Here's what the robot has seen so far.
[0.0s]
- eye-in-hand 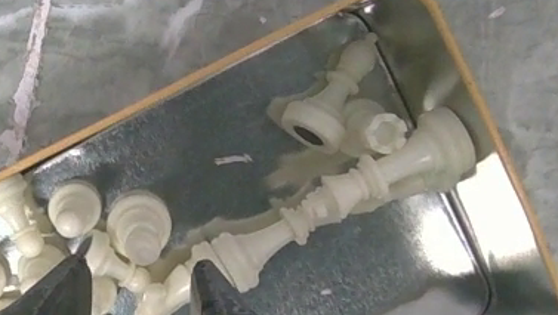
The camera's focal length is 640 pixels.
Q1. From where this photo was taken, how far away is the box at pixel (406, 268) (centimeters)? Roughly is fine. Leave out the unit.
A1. 21

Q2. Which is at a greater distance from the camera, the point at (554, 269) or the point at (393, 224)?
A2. point at (393, 224)

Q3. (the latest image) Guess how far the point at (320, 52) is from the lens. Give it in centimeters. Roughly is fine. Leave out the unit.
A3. 20

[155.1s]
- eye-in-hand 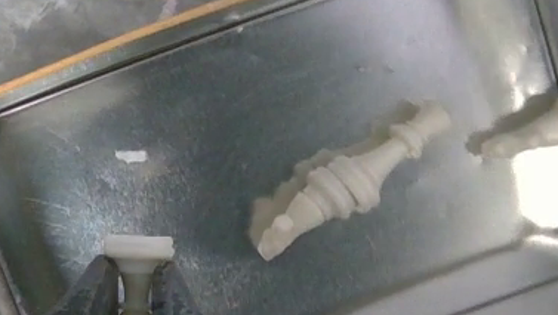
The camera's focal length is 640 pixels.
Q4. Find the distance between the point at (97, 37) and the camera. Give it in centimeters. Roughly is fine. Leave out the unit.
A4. 20

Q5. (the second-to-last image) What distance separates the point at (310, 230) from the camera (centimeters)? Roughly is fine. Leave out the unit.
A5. 20

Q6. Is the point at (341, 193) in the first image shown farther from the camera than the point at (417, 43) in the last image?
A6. no

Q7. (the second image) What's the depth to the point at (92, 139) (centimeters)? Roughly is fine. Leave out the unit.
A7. 20

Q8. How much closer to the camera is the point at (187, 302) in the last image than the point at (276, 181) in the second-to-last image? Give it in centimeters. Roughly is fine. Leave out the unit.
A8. 9

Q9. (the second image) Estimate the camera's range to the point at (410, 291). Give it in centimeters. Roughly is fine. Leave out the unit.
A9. 22

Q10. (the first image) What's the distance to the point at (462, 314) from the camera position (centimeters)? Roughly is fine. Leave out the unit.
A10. 22

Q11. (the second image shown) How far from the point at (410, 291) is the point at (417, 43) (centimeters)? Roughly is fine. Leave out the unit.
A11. 8

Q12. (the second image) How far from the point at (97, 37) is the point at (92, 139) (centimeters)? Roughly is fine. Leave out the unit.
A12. 3

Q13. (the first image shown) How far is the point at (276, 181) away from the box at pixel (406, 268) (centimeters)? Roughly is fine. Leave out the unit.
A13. 5

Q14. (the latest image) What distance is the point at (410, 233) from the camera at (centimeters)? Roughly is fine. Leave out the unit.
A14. 22

